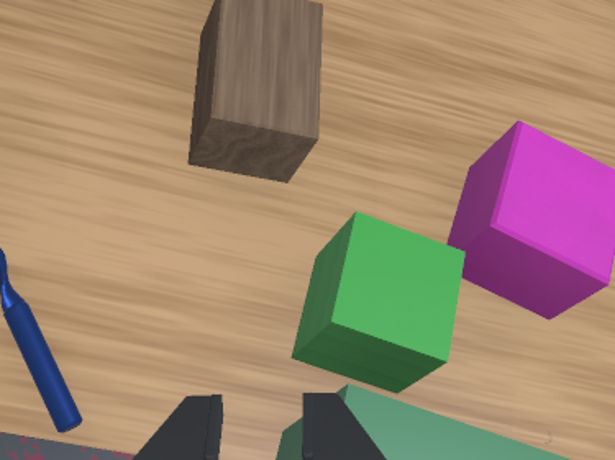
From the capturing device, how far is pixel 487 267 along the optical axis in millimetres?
346

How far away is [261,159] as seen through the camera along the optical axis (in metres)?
0.335

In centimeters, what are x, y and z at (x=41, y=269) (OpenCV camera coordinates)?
(-8.3, 1.2, 31.0)

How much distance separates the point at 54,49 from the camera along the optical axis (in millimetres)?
342

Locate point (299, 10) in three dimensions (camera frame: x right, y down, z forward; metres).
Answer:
(-0.003, -0.076, 0.339)

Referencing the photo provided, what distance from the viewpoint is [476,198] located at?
1.153 feet

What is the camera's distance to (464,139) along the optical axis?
386 millimetres

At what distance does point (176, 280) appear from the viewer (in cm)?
32.3

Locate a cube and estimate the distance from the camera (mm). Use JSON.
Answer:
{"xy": [379, 305], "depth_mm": 299}

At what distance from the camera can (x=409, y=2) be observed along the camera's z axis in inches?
15.95

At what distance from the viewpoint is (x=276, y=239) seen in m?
0.341
